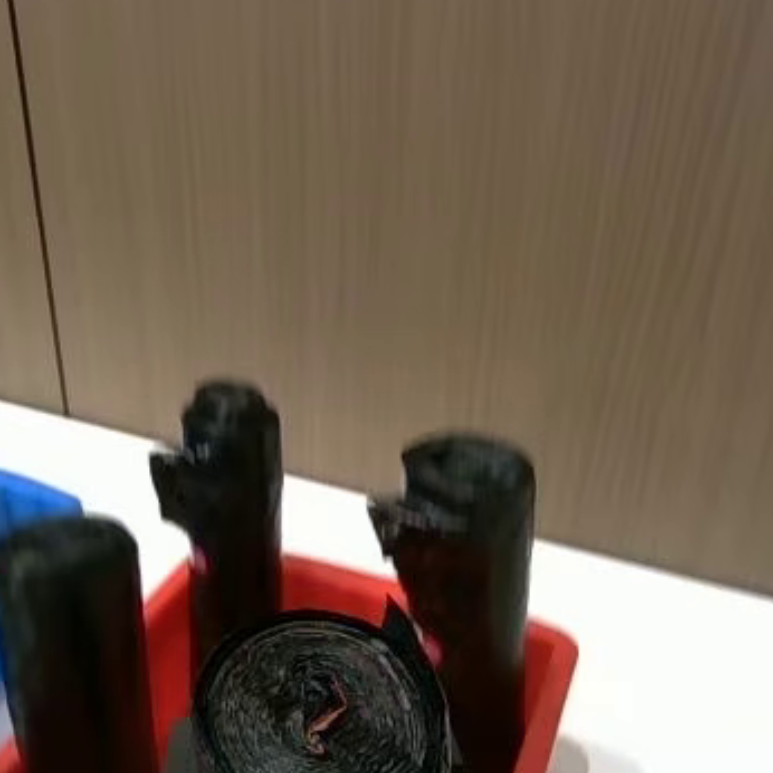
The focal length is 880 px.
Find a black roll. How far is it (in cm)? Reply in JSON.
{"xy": [61, 577], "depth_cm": 24.5}
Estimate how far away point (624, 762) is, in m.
0.40
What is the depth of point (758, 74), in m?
0.40
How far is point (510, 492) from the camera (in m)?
0.28
